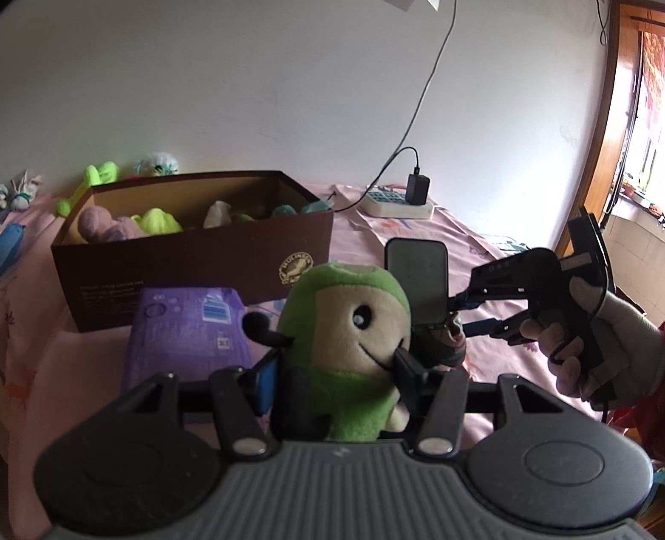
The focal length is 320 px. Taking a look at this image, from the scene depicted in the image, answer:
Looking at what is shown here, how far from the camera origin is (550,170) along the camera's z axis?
1.052 metres

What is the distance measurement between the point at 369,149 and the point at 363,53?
10.80 inches

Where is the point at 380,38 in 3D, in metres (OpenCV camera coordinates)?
(0.120, -0.608, 0.658)

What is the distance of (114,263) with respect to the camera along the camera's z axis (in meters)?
0.248

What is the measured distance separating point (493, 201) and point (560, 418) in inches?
45.83

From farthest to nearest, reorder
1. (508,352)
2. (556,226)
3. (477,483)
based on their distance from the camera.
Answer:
(556,226) > (508,352) > (477,483)

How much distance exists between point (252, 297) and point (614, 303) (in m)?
0.360

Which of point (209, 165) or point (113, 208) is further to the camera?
point (209, 165)

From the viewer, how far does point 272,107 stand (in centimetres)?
69.4

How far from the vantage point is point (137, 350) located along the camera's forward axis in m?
0.197

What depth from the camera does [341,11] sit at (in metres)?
0.593

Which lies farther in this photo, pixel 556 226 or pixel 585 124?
pixel 556 226

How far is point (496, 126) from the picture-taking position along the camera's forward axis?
88.8cm

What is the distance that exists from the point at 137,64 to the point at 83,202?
1.484ft

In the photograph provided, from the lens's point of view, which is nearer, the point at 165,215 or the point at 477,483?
the point at 477,483

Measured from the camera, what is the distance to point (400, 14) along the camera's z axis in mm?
624

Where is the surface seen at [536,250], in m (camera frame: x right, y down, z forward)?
(0.173, -0.018, 0.229)

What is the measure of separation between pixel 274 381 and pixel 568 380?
0.709 feet

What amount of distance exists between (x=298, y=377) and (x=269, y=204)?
44.1 cm

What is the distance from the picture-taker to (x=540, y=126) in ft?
3.059

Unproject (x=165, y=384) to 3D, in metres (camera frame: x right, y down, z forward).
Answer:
(-0.052, 0.035, 0.083)

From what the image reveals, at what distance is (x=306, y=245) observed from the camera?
35.4cm

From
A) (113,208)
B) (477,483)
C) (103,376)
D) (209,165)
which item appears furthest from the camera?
(209,165)
